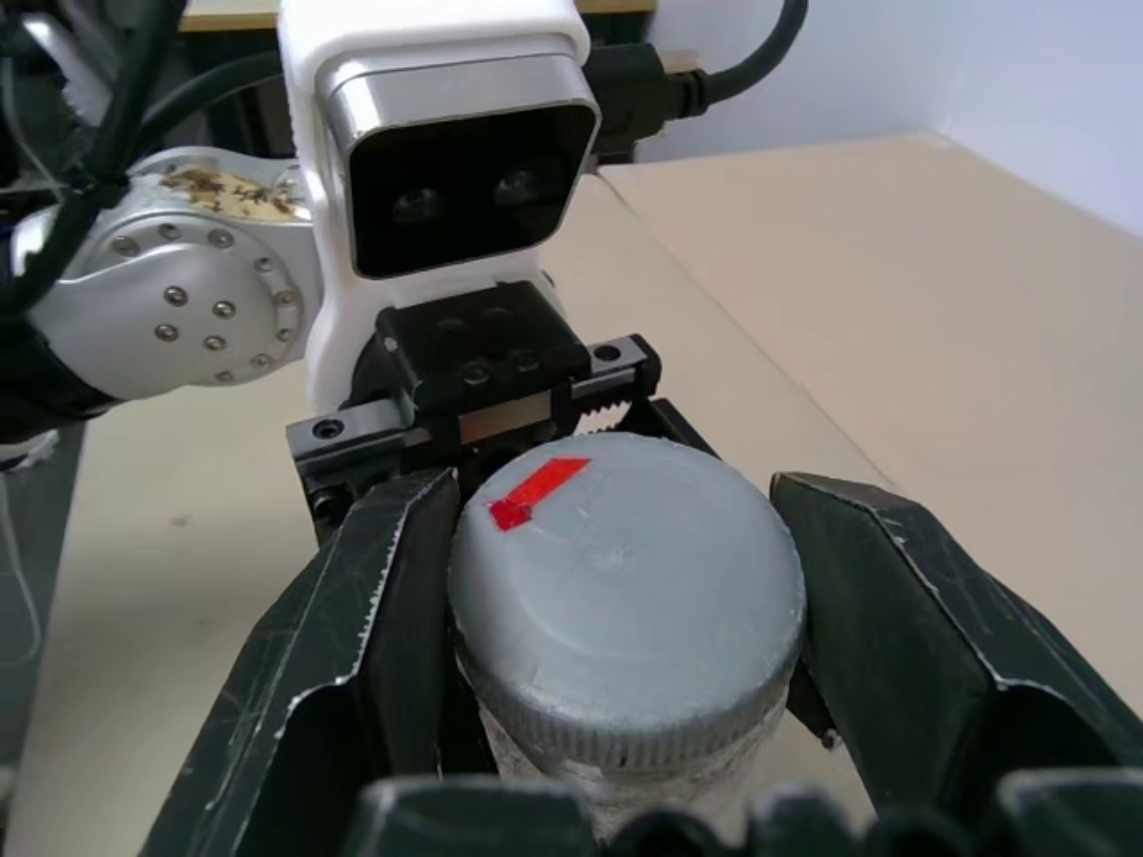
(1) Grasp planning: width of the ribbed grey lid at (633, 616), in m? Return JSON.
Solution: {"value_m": 0.043}
